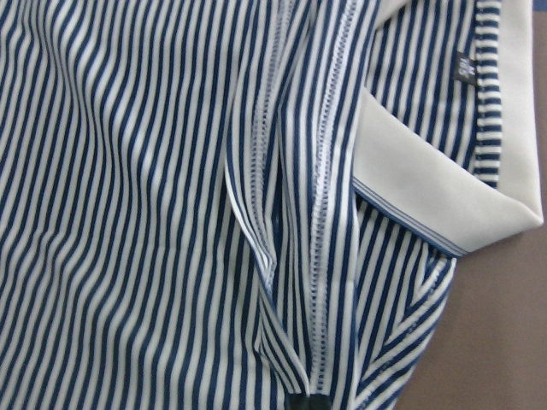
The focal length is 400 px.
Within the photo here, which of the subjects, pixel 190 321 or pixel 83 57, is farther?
pixel 83 57

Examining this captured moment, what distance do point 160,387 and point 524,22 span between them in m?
0.251

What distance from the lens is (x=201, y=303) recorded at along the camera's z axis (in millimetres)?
185

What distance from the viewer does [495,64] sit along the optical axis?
0.196 m

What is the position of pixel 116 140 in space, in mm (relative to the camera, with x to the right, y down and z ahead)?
(-79, -32, 198)

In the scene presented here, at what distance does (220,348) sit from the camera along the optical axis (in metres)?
0.181

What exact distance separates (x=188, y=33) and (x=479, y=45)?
0.490 feet

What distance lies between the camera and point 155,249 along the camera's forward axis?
19.2 centimetres

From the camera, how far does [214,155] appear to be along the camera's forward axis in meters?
0.198

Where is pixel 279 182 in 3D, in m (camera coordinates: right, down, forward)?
(0.003, -0.010, 0.190)

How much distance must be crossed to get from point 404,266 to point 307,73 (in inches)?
4.12

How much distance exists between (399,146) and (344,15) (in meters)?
0.072

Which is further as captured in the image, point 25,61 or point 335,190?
point 25,61

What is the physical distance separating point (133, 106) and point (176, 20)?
0.171 ft

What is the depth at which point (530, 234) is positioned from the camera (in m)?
0.189

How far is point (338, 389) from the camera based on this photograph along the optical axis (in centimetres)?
17.0

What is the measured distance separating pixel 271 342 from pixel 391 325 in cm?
5.7

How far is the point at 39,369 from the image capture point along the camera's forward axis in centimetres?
18.6

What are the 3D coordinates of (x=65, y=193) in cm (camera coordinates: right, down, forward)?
(-10.6, -0.5, 20.1)

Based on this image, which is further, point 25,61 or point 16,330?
point 25,61

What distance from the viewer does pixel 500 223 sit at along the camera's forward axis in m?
0.182
